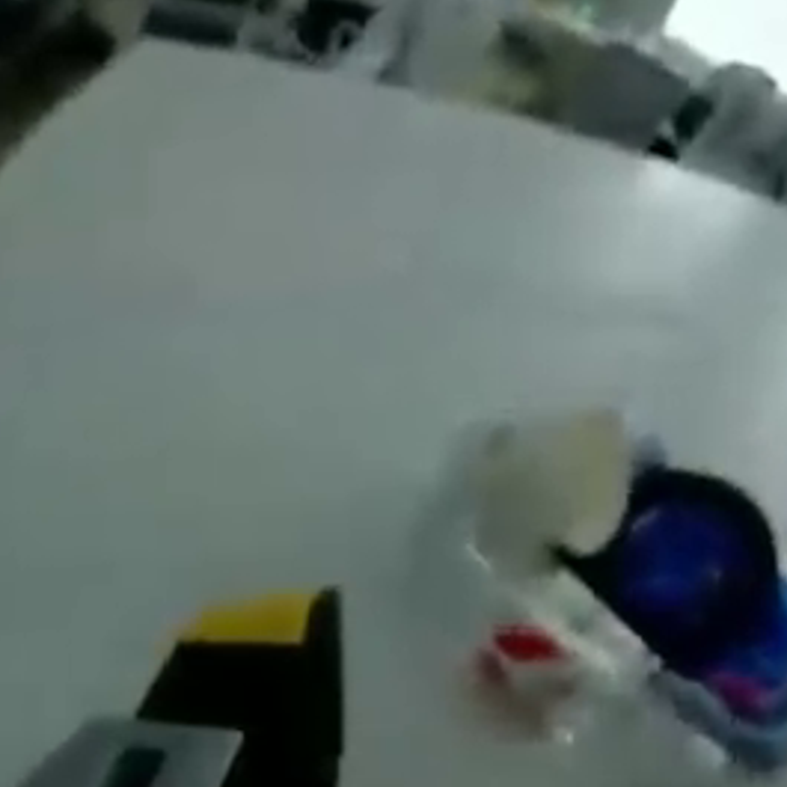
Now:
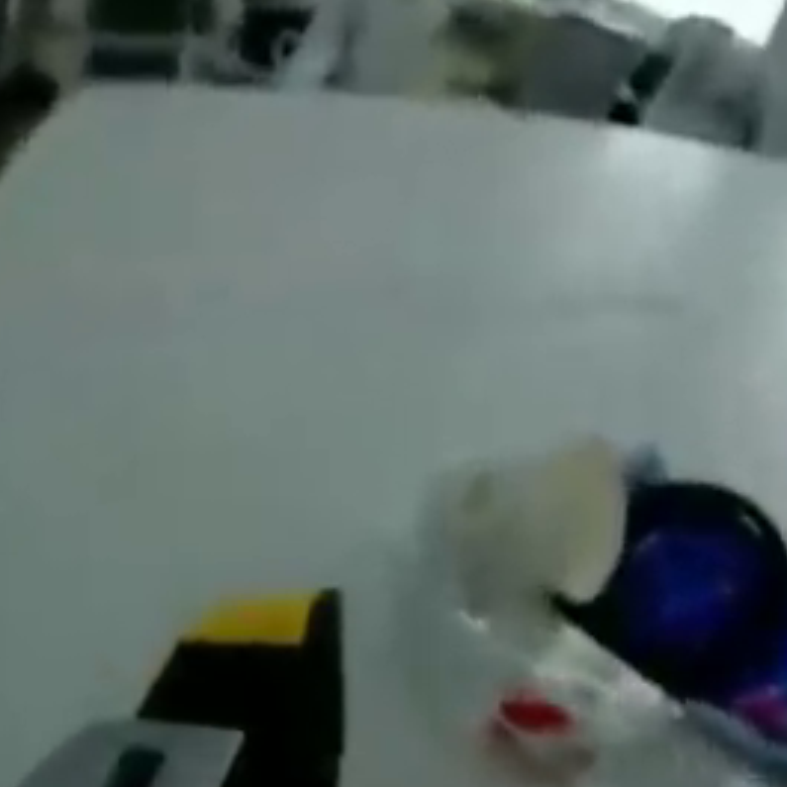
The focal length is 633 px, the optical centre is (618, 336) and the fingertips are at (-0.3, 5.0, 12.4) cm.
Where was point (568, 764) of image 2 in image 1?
[546, 701]
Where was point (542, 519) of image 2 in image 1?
[554, 476]
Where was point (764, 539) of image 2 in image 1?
[755, 530]
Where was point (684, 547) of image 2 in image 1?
[680, 522]
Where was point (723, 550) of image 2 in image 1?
[715, 530]
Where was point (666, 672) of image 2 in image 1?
[650, 638]
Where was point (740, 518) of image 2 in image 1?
[735, 506]
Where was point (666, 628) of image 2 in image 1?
[656, 598]
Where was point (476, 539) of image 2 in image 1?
[491, 483]
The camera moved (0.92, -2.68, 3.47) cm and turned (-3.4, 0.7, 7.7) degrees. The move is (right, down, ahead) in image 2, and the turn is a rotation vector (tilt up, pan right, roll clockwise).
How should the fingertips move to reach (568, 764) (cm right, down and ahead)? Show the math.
In image 1: (546, 701)
Lens distortion: too large to triangulate
Depth ~ 20.4 cm
Right of the camera ~ -1.9 cm
Down from the camera ~ 16.6 cm
From the fingertips = (right, down, depth) - fingertips = (-1.9, 16.6, 20.4) - (-0.3, 5.0, 12.4) = (-1.6, 11.6, 8.0) cm
Between the fingers? no
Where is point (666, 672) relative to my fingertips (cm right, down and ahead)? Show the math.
In image 1: (650, 638)
Lens distortion: too large to triangulate
Depth ~ 27.1 cm
Right of the camera ~ 2.3 cm
Down from the camera ~ 16.1 cm
From the fingertips = (right, down, depth) - fingertips = (2.3, 16.1, 27.1) - (-0.3, 5.0, 12.4) = (2.6, 11.1, 14.7) cm
Between the fingers? no
